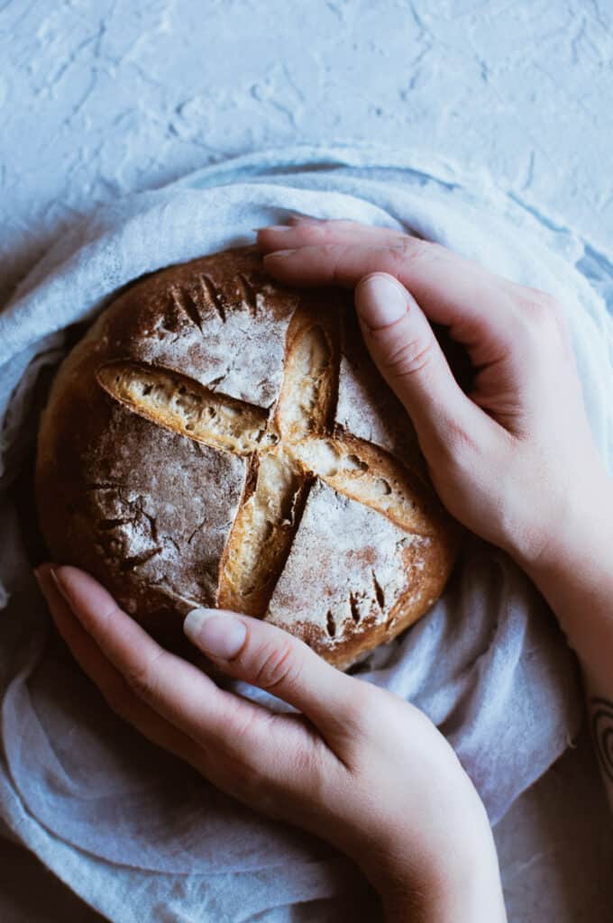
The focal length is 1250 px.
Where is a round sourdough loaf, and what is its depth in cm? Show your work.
Position in the image: (239, 461)
Edge pixels: (80, 343), (427, 606)
Size in pixels = √((427 − 80)² + (606 − 343)²) = 435 px
Real size ≈ 17.5 cm
Distance from the camera = focal length × real size ÷ size in pixels = 1250 × 17.5 ÷ 435 = 50.3 cm
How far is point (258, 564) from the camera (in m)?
0.50
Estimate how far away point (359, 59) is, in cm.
61.8
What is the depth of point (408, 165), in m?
0.58
